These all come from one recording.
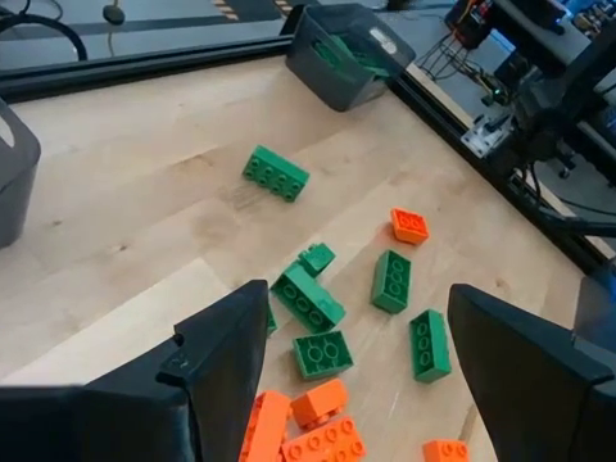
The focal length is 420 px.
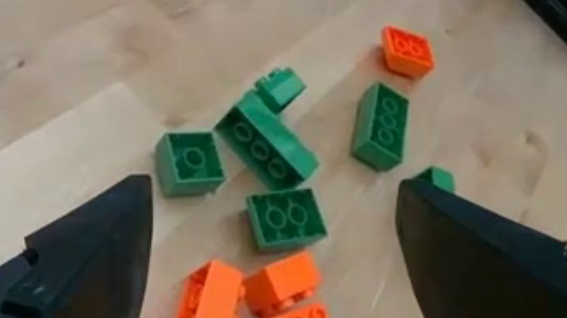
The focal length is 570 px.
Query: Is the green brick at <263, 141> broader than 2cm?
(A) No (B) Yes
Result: B
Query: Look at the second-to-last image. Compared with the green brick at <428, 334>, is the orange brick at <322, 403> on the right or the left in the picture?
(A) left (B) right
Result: A
